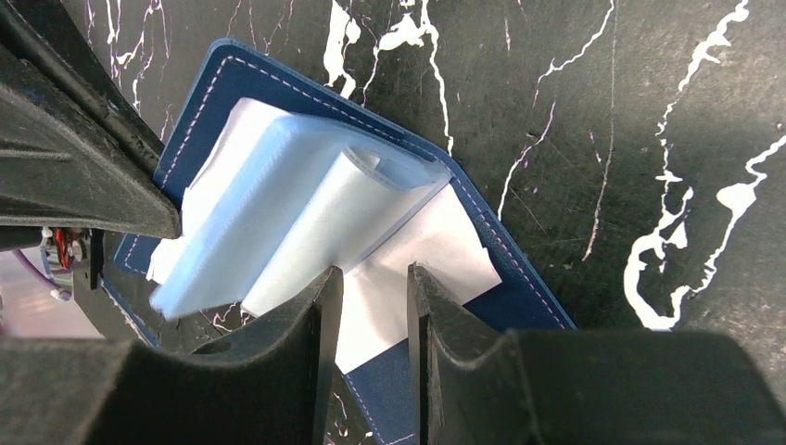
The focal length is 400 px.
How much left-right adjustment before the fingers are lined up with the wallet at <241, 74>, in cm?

Should be 2.9 cm left.

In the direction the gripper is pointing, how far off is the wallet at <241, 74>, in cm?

Something like 0.8 cm.

